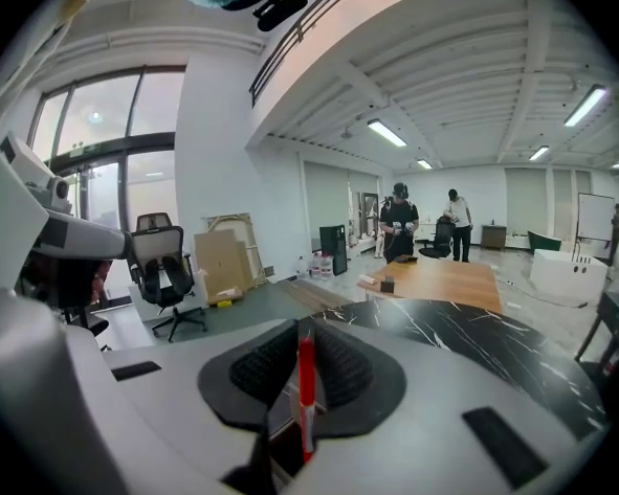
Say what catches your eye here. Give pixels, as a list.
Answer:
- red marker (306, 381)

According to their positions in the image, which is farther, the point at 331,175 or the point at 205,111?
the point at 331,175

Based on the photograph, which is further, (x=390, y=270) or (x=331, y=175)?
(x=331, y=175)

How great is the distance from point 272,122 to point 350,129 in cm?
165.5

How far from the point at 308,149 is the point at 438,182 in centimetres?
473.2

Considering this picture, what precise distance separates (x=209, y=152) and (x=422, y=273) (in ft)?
11.434

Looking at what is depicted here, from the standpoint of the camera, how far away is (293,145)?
3122 mm

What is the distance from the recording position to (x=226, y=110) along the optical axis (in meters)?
2.174

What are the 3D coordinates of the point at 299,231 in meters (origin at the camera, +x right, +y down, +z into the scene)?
(-0.233, -0.351, 3.513)

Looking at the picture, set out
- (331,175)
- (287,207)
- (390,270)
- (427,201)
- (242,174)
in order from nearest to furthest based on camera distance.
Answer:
(390,270) < (242,174) < (287,207) < (331,175) < (427,201)

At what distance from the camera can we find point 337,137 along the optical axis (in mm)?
3003

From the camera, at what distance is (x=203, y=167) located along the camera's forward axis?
2204 millimetres

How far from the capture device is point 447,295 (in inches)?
34.88

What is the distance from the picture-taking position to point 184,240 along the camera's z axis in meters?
2.178

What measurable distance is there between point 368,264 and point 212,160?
429.4 centimetres

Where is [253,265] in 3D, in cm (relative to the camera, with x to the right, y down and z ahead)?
(-99.5, 32.6, 274.6)

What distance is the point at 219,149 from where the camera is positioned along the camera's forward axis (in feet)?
7.505

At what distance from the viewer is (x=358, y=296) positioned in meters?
2.444
